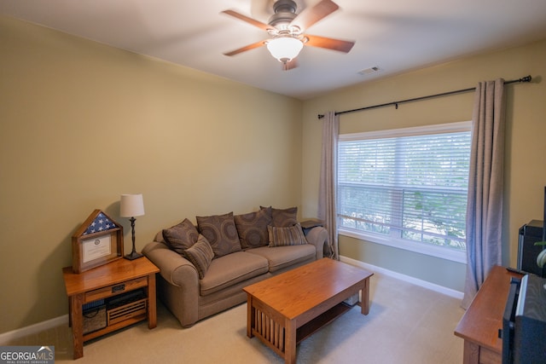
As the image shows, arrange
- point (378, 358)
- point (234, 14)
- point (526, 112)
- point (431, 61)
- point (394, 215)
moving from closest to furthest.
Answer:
point (234, 14) < point (378, 358) < point (526, 112) < point (431, 61) < point (394, 215)

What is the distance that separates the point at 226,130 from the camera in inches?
137

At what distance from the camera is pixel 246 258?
2871 millimetres

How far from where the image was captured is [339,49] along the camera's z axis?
1.90 meters

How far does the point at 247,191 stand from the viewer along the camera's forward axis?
12.4ft

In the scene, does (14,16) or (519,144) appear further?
(519,144)

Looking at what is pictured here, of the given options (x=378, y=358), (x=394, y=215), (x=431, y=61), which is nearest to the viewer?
(x=378, y=358)

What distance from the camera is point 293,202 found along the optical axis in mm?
4445

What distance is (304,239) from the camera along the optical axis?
3512 mm

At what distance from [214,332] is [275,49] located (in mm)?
2386

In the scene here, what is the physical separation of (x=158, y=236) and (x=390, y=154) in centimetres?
310

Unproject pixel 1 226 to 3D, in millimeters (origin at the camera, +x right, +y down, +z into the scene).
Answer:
(-2221, 363, 2068)

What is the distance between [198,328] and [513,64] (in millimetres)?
3931

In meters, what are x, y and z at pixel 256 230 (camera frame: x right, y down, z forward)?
(-0.22, 0.66, 3.42)

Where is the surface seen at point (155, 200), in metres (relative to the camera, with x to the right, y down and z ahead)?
(-1.34, 0.21, 2.88)

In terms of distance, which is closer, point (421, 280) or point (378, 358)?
point (378, 358)

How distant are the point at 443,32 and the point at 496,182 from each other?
1.51m

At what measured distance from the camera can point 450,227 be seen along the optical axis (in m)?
2.93

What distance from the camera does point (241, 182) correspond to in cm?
367

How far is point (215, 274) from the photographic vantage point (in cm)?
248

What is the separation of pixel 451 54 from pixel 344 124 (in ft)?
5.03

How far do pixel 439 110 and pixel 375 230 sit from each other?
5.73 ft
